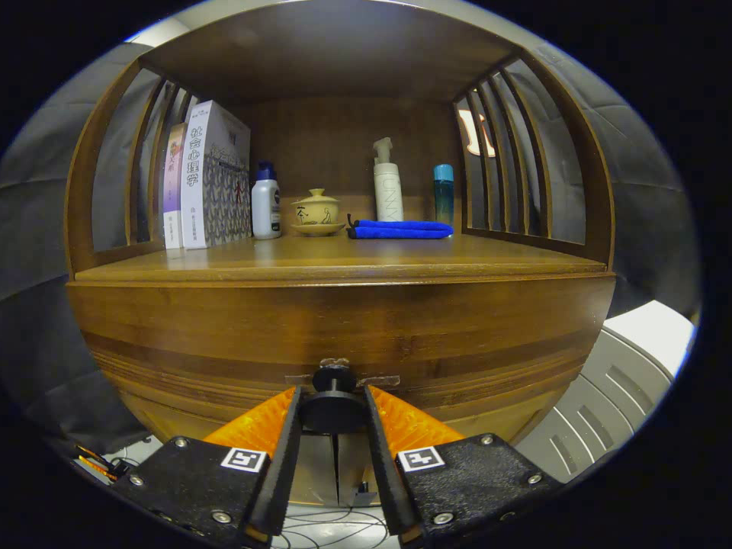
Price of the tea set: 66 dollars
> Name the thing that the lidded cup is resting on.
a saucer
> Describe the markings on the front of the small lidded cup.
dark brushstroke-like characters
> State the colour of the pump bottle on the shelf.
white
> How do the spot at pixel (331, 136) and the countertop stand books at (207, 179) compare, which is closer to the camera?
countertop stand books at (207, 179)
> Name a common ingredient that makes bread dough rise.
yeast
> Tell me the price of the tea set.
66 dollars
